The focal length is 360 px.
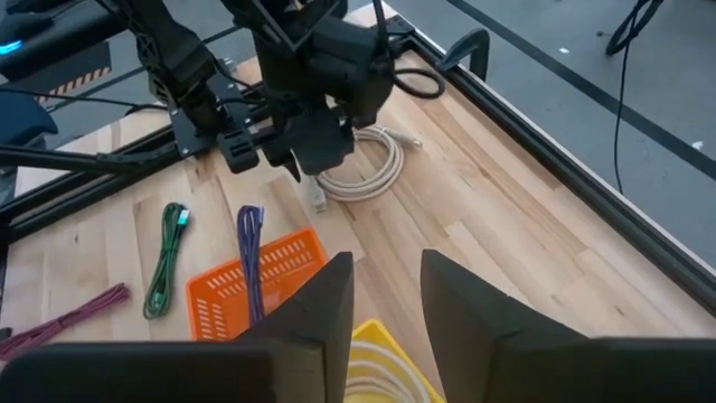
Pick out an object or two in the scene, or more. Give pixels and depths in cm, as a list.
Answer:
- white coil (369, 169): 51.0 cm
- yellow basket (375, 347): 32.5 cm

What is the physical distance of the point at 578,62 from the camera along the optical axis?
1.72m

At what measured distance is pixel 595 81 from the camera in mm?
1632

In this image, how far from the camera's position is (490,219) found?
434 millimetres

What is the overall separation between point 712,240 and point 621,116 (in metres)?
0.58

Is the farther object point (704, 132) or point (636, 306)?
point (704, 132)

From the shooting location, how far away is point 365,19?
713mm

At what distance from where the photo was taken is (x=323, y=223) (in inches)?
18.68

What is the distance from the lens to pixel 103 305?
0.46 metres

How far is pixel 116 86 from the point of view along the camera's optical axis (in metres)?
2.34

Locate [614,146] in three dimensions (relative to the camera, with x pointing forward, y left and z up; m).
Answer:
(1.429, -1.032, 0.231)

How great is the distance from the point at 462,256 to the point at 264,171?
308 mm

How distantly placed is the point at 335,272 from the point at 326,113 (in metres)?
0.31

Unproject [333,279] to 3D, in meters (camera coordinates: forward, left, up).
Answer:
(0.082, 0.005, -0.017)

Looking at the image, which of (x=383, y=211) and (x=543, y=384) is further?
(x=383, y=211)

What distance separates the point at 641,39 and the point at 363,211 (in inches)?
79.11

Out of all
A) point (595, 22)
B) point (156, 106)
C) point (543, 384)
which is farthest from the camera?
point (595, 22)

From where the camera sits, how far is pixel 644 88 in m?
1.56
